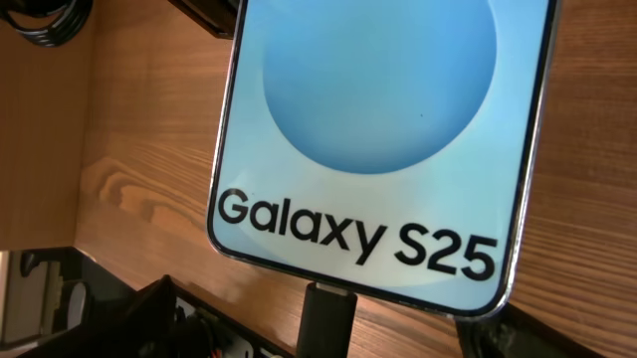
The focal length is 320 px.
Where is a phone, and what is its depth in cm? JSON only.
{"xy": [379, 127], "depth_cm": 7.1}
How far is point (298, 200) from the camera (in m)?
0.076
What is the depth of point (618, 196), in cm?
24.2
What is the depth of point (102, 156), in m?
0.716
